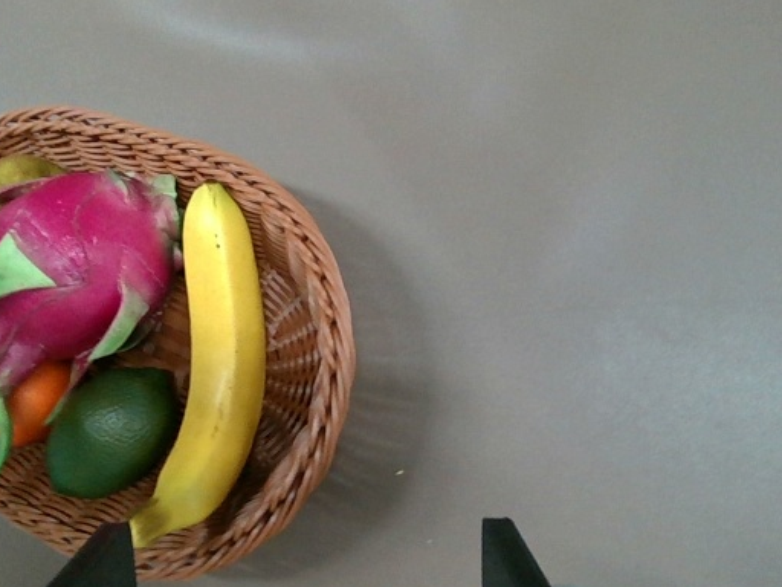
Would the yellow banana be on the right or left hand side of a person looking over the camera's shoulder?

left

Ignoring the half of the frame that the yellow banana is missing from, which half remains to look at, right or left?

left

